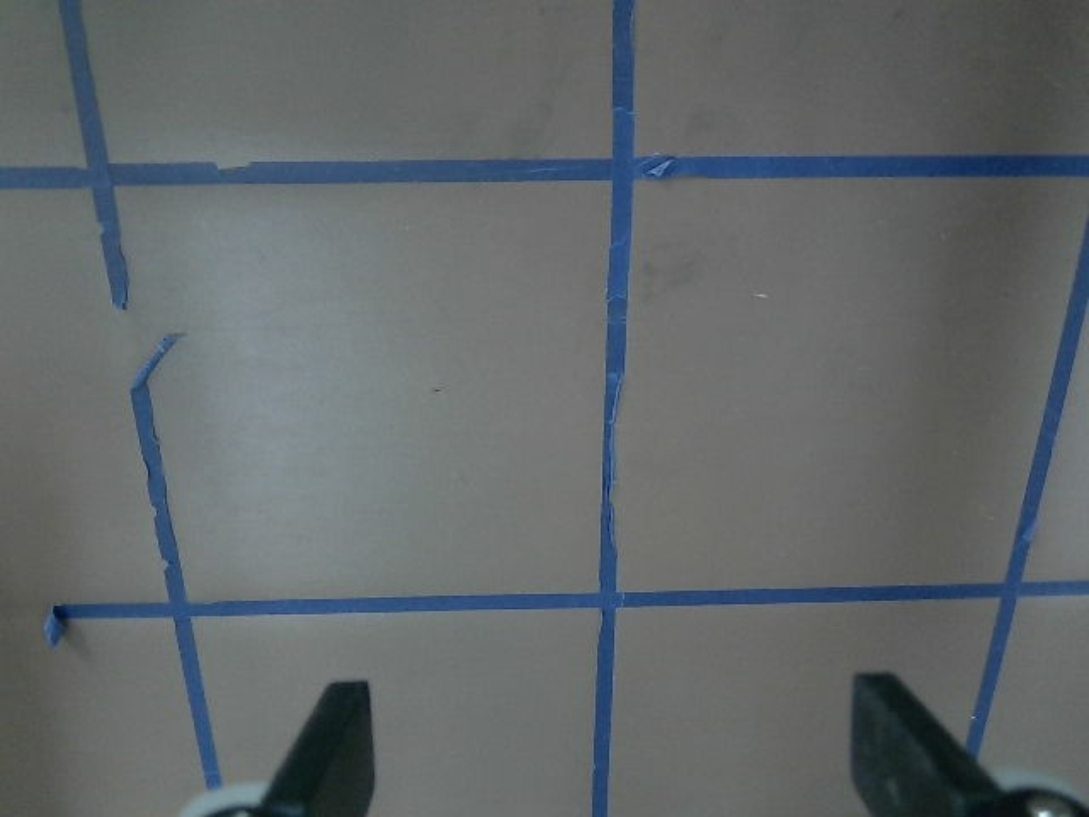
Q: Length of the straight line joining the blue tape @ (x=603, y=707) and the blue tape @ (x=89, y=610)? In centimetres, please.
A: 30.2
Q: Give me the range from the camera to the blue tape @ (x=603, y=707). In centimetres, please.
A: 48.1
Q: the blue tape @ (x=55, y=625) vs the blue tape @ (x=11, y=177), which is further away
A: blue tape @ (x=55, y=625)
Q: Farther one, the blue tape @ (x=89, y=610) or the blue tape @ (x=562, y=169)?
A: blue tape @ (x=89, y=610)
